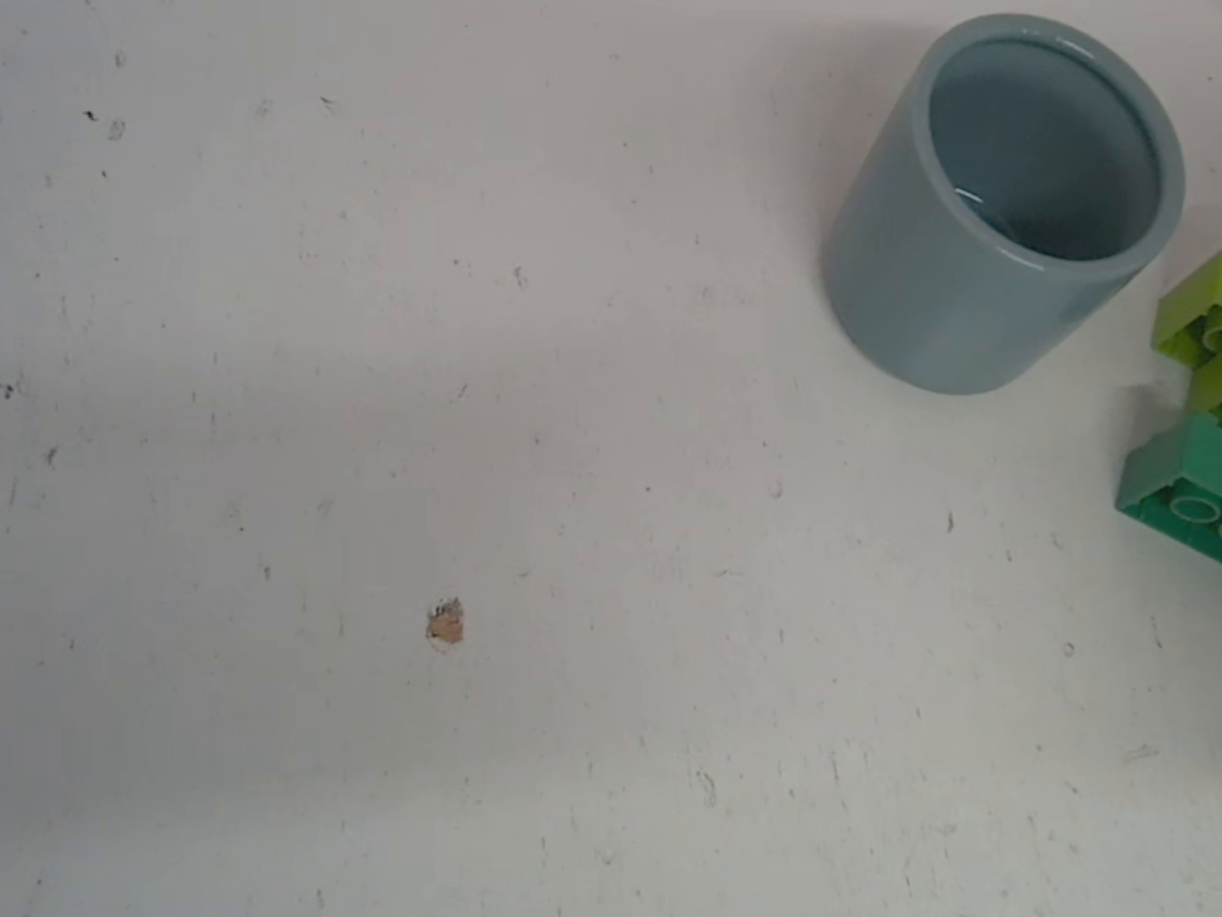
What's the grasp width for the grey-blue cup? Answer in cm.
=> About 6.9 centimeters, judging by the image.
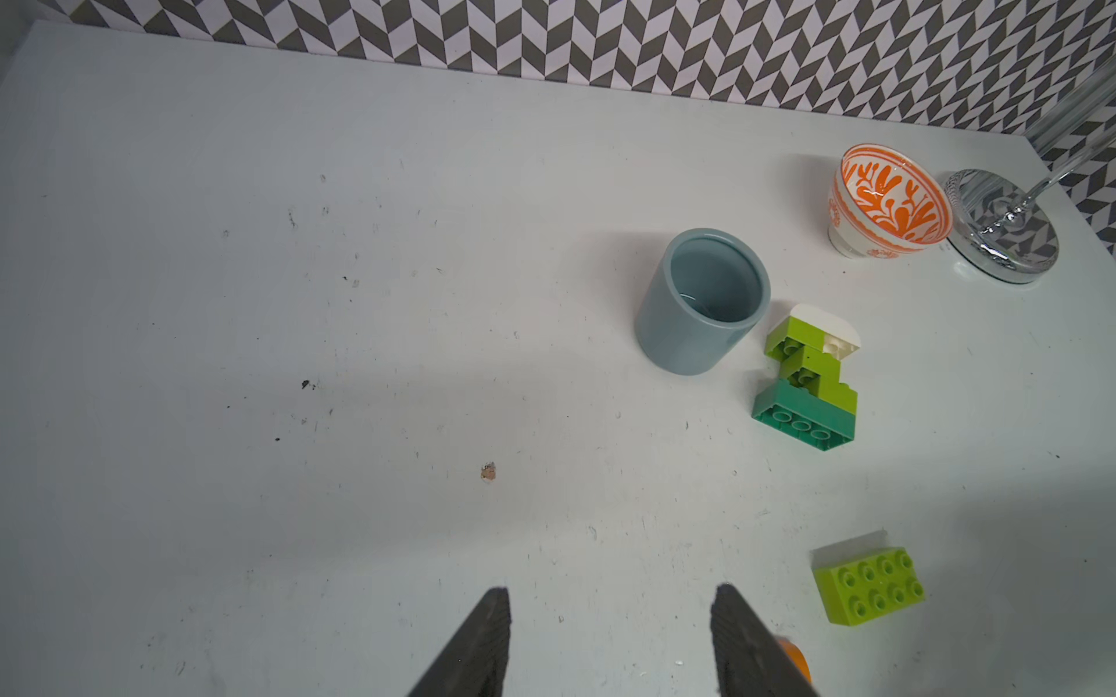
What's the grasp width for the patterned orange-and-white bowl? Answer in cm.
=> About 11.9 centimeters, judging by the image.
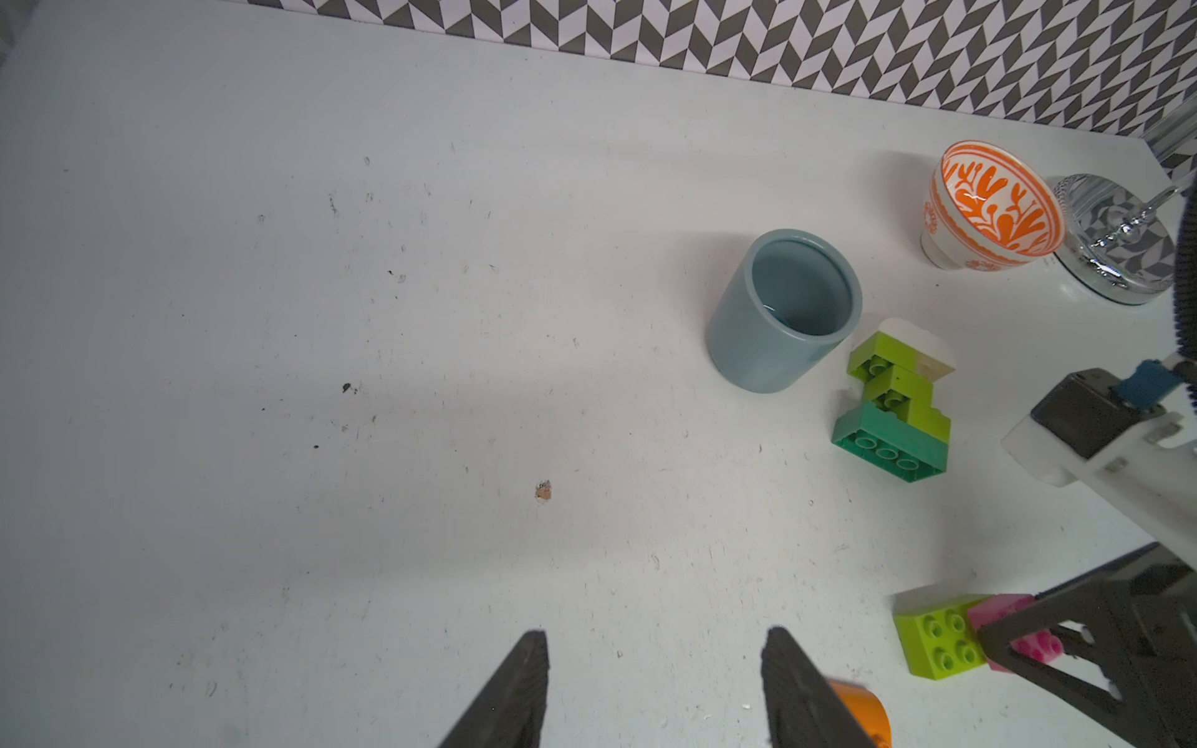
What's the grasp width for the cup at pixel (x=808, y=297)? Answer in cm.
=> About 6.9 centimeters, judging by the image.
